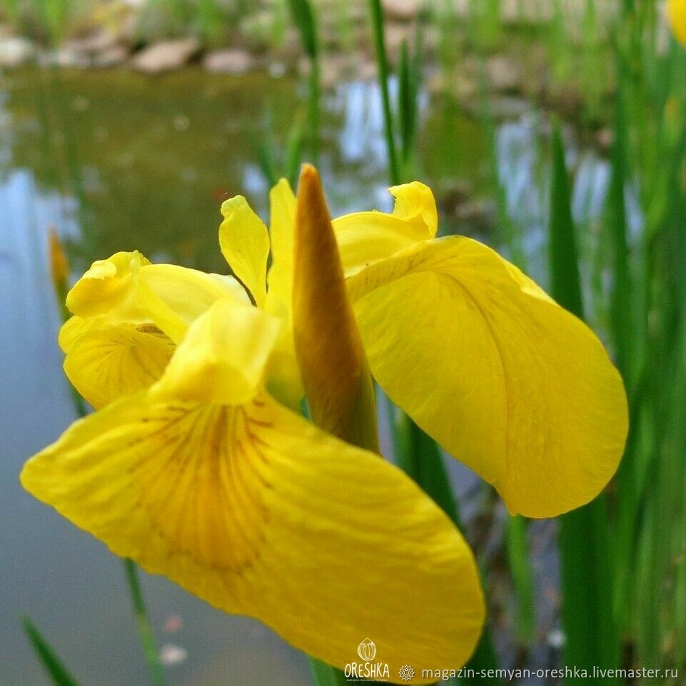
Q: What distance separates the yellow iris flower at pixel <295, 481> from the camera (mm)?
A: about 150 millimetres
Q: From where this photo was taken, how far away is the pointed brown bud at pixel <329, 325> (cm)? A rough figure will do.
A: about 16 centimetres
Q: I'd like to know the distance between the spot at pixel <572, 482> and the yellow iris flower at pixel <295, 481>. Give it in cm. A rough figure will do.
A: about 5 centimetres
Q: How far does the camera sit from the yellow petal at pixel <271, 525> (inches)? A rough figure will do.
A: about 6 inches
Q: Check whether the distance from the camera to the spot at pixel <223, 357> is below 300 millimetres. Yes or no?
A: yes
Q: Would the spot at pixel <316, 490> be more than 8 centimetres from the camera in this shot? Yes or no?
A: yes
